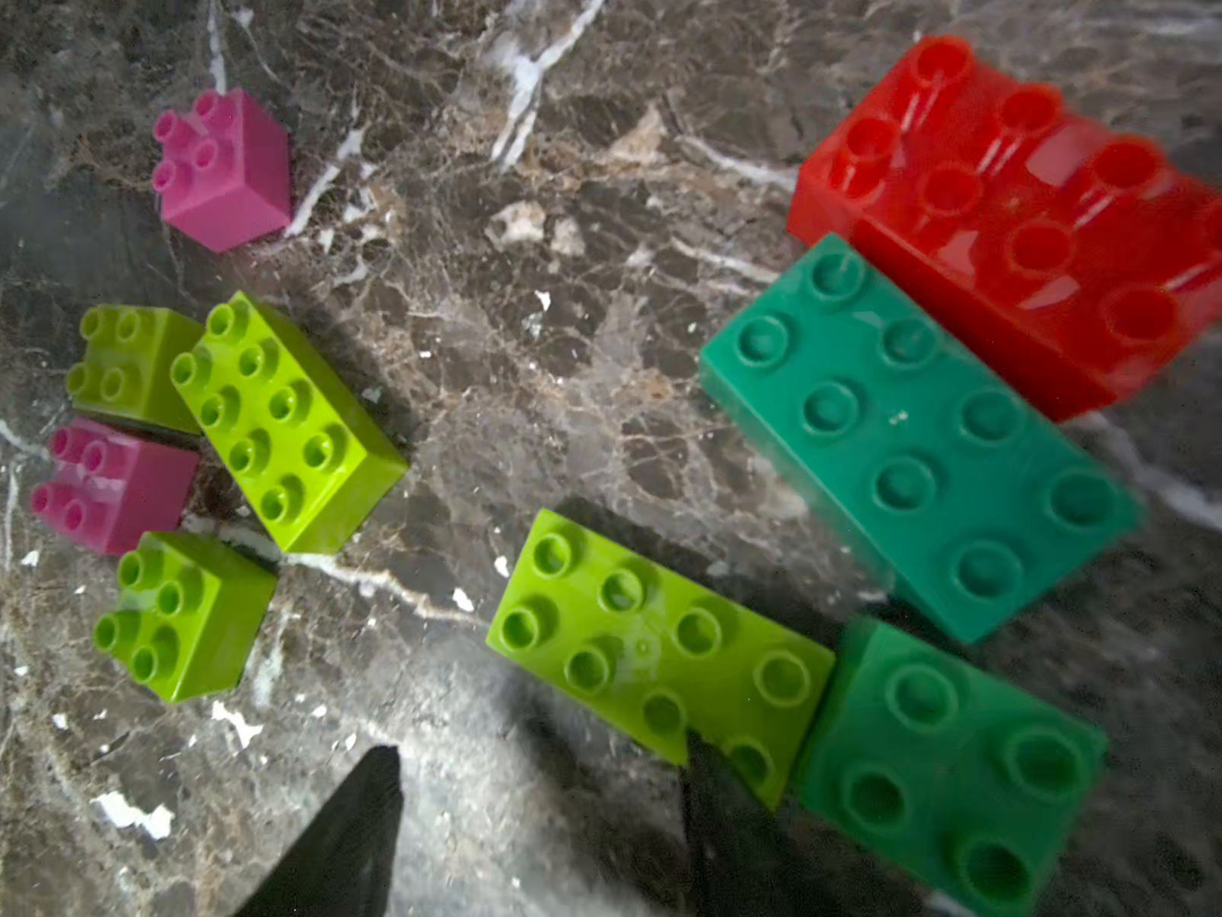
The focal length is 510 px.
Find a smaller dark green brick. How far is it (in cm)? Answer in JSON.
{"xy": [951, 763], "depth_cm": 7.9}
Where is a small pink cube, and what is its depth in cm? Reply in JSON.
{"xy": [107, 484], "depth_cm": 14.7}
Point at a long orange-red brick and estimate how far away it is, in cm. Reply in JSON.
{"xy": [1032, 215], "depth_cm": 8.6}
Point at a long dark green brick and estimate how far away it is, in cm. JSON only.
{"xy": [921, 445], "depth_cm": 8.8}
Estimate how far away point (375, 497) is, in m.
0.137
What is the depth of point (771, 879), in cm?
6.4
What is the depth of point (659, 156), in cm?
12.9
